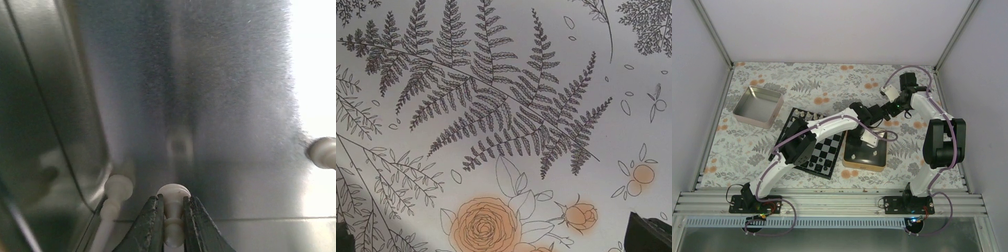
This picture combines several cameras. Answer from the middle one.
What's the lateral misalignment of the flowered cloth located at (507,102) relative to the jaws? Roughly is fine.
Right by 5 mm.

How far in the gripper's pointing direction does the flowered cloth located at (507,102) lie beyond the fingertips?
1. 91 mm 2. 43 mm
1. 91 mm

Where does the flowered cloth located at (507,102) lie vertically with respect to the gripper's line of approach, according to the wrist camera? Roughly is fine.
Up by 13 mm.

